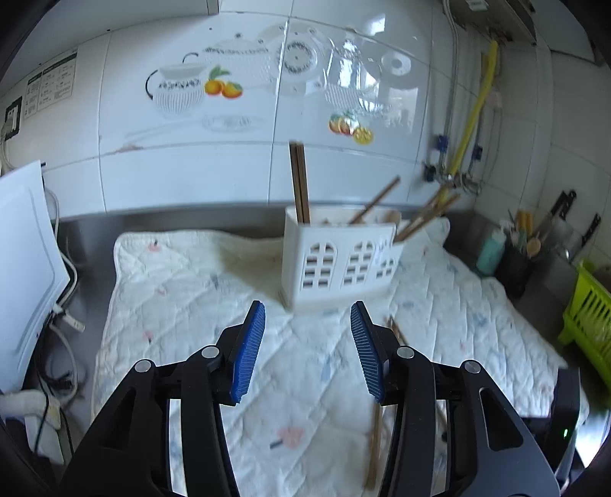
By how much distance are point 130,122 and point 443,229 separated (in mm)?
751

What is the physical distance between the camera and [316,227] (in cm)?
28.1

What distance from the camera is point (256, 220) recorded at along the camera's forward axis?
0.413 metres

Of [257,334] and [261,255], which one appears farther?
[261,255]

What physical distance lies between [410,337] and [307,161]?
0.347 m

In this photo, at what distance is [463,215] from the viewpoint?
23.49 inches

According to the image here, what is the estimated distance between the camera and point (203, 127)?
325 mm

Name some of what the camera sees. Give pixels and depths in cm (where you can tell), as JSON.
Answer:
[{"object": "holder", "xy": [336, 260], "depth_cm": 31.5}, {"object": "teal bottle", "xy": [490, 252], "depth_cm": 50.4}, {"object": "green basket", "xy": [588, 313]}]

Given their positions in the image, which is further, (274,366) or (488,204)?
(488,204)

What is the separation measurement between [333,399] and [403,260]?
1.245 ft

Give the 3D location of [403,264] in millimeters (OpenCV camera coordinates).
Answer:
(219, 39, 508)

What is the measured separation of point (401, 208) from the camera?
1.701ft

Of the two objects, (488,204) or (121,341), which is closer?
(121,341)

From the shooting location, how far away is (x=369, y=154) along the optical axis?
17.45 inches

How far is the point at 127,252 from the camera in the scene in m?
0.333

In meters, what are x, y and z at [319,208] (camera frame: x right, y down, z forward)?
(0.017, -0.057, 0.340)

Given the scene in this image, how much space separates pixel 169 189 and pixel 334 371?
0.386 m

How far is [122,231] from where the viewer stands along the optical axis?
1.105 ft
